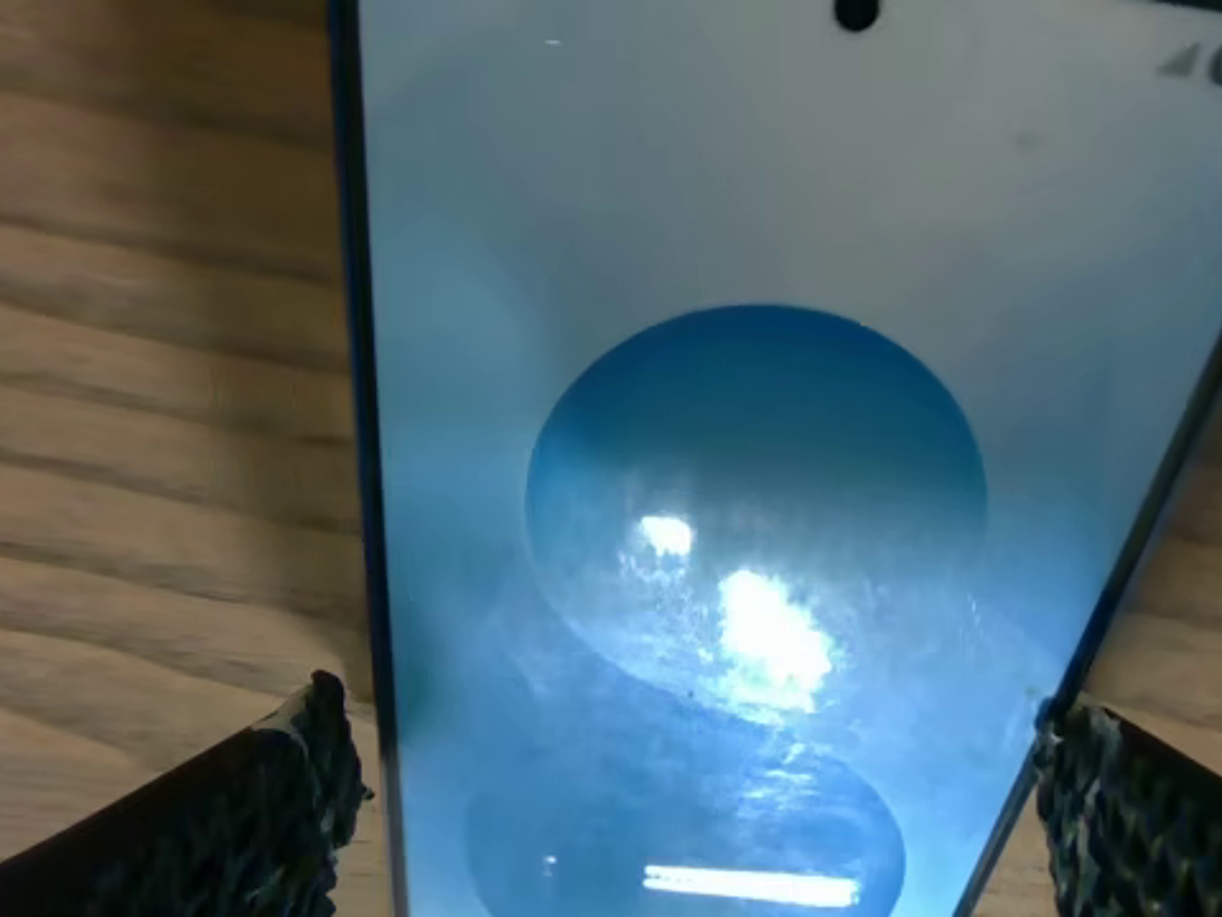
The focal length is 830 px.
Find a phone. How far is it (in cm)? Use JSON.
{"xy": [813, 263], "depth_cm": 7.1}
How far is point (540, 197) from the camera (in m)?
0.070
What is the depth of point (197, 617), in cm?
9.8
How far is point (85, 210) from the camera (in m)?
0.076
